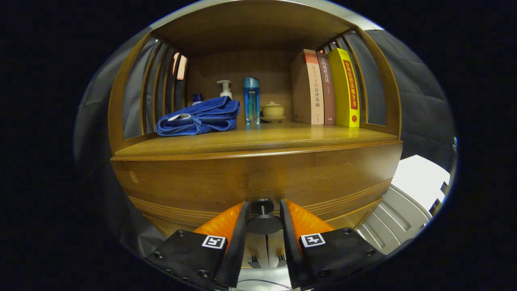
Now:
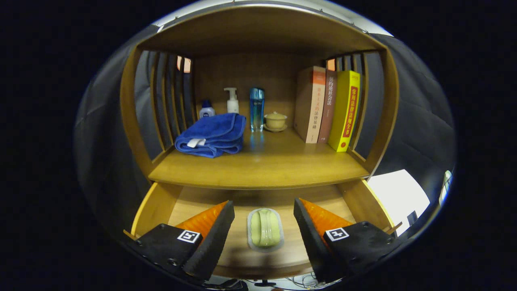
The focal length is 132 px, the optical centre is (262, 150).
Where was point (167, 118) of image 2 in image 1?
[155, 101]
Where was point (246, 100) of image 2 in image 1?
[240, 92]
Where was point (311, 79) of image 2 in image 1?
[303, 59]
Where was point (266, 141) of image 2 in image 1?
[263, 127]
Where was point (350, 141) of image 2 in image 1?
[360, 114]
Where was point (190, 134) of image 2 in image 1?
[175, 114]
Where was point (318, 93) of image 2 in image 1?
[314, 71]
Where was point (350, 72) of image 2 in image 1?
[338, 49]
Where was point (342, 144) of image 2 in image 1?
[353, 118]
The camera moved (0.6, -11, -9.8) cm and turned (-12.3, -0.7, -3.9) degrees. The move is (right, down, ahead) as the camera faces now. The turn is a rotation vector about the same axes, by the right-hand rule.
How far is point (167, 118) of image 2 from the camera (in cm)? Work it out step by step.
Same point in image 1: (155, 101)
Lens distortion: too large to triangulate
Depth by eye: about 30.3 cm
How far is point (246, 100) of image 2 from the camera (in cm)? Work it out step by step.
Same point in image 1: (240, 92)
Lens distortion: too large to triangulate
Depth by eye: about 48.6 cm
